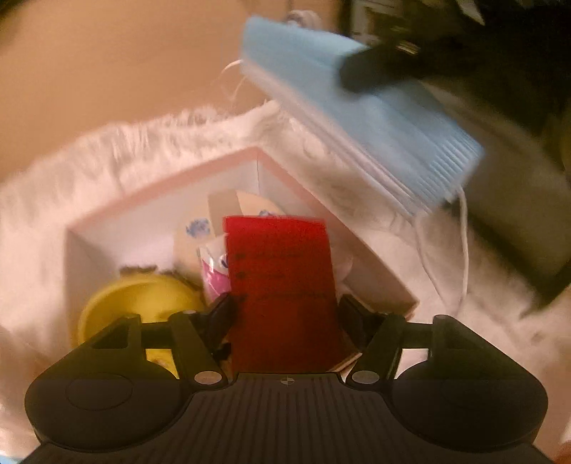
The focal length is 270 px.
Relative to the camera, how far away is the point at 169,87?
0.249 meters

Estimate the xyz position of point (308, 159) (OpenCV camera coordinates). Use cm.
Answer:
(2.7, -8.7, 29.5)

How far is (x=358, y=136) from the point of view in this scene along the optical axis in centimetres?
11.0

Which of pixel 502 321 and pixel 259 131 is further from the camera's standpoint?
pixel 259 131

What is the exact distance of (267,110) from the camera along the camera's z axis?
287mm

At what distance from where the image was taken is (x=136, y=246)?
21.3 cm

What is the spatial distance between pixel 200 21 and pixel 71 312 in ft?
1.004

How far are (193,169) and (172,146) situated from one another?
0.300 ft

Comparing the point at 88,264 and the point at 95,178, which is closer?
the point at 88,264

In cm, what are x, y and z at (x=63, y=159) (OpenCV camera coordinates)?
(-21.1, -7.2, 17.8)

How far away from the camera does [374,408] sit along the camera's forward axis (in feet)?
0.159

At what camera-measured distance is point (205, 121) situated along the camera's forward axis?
0.297m

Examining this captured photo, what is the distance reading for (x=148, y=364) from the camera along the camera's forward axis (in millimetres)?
62

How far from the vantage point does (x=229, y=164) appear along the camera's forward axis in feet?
0.709

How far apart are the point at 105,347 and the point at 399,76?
14.1 cm

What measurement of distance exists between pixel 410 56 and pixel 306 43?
6.0cm

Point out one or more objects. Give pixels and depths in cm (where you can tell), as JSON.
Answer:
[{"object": "yellow lid", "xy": [139, 300], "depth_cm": 13.9}, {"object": "red packet", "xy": [282, 282], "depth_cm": 13.0}, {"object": "pink-and-white sachet", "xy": [214, 275]}, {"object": "fringed white cloth", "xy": [107, 150], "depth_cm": 21.2}, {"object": "pink-rimmed white box", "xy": [168, 186], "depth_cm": 19.6}]

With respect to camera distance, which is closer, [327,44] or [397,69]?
[397,69]
